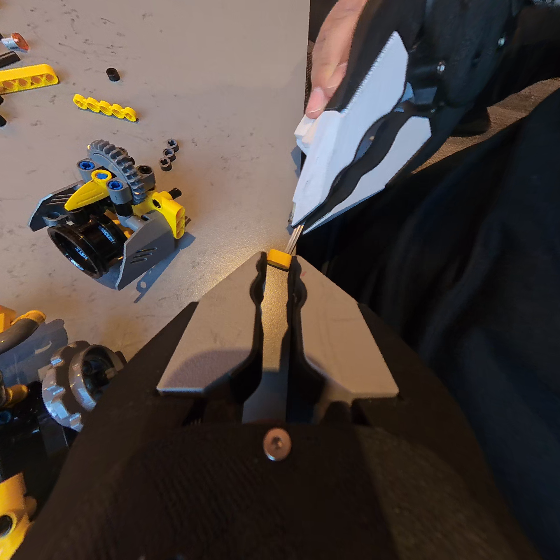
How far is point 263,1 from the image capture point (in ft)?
0.699

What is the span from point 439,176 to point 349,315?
6.41 inches

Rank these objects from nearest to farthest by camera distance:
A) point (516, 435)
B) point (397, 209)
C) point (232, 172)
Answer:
point (516, 435) < point (232, 172) < point (397, 209)

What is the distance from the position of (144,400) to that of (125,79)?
0.225 metres

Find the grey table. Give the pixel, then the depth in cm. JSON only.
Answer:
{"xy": [197, 75], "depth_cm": 18.3}

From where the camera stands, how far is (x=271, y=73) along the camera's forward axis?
19.4 cm

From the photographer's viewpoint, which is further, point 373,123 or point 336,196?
point 336,196

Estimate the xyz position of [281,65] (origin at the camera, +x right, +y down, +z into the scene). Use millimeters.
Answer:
(1, -181, 198)

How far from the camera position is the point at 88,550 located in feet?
0.122

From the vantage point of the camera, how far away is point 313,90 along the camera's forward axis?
14.4cm

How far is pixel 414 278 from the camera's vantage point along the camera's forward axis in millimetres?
151

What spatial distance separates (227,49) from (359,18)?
13.4cm

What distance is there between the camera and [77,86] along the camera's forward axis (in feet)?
0.543

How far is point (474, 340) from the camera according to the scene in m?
0.120

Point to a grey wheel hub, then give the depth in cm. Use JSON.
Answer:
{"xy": [75, 385], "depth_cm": 9.2}

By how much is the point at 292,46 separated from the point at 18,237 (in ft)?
0.824

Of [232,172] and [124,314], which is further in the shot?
[232,172]

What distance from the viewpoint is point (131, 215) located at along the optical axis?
119 millimetres

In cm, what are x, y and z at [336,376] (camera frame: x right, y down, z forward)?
(1.6, 2.8, 6.8)

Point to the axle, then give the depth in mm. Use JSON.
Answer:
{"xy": [293, 242], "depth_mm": 154}
